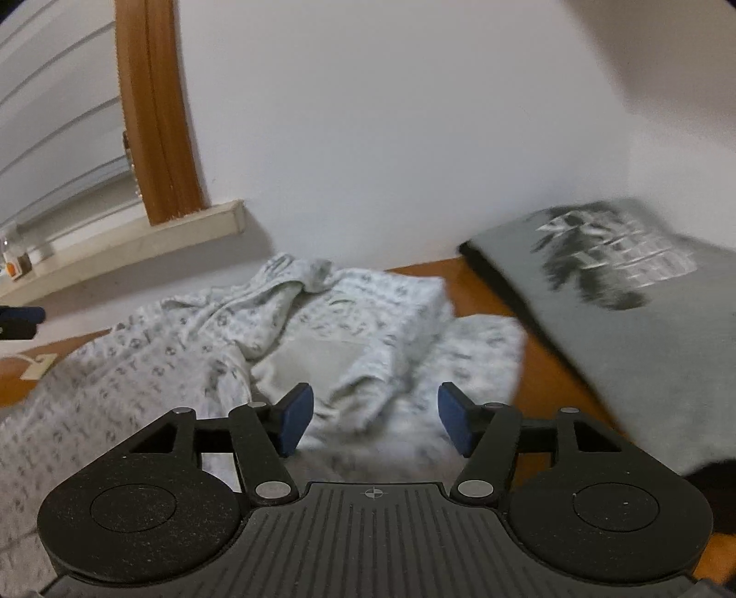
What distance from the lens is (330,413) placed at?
0.195 metres

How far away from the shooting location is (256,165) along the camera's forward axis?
0.317m

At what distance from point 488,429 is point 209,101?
36.2 centimetres

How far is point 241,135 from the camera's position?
0.975ft

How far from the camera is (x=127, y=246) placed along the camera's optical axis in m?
0.290

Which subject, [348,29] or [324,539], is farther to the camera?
[348,29]

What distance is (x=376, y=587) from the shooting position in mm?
36

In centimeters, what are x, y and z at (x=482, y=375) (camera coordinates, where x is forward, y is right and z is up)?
(20.3, 6.5, -4.1)

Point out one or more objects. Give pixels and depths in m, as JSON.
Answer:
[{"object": "folded grey printed shirt", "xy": [644, 313], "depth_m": 0.198}, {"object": "rumpled white patterned garment", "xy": [193, 341], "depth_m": 0.292}]

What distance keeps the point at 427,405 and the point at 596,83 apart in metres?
0.476

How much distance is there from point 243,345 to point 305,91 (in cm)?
25.1

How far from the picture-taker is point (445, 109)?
1.065 feet

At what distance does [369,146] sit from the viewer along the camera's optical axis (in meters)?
0.332

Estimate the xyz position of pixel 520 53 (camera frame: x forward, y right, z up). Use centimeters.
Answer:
(29.7, 16.9, 30.3)

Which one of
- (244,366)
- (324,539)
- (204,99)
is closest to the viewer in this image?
(324,539)

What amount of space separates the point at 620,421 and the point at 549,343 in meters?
0.096

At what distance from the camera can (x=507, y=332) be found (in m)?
0.232

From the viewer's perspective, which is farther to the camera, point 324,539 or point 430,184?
point 430,184
